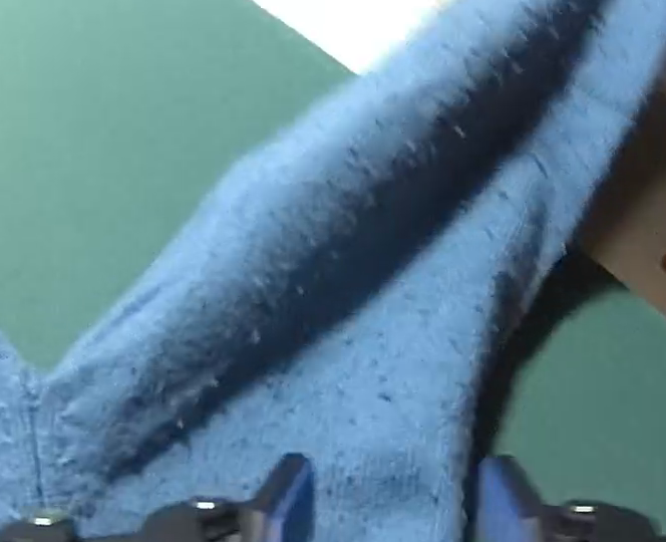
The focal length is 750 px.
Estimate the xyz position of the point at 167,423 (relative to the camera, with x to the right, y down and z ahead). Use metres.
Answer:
(-0.047, 0.042, 0.201)

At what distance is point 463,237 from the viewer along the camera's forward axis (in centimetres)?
24.6

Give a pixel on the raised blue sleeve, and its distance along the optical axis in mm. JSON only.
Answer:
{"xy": [389, 186], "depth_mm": 226}

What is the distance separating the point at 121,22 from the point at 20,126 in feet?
0.269

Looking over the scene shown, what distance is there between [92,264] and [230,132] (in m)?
0.085

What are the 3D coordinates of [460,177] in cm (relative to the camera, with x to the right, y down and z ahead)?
(4.2, -3.1, 24.5)

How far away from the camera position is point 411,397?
218 millimetres

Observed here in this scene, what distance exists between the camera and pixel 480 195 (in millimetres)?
252

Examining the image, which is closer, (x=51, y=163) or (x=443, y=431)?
(x=443, y=431)

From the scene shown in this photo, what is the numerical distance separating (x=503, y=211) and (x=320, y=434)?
0.325ft

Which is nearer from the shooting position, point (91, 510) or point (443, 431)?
point (91, 510)

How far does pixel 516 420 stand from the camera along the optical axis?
0.241m

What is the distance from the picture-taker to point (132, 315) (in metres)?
0.209

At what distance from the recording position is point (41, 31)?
0.303 m

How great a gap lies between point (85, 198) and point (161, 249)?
0.116ft

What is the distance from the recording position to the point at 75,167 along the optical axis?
26.2 centimetres

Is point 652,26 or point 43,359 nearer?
point 43,359

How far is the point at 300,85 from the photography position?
323 mm
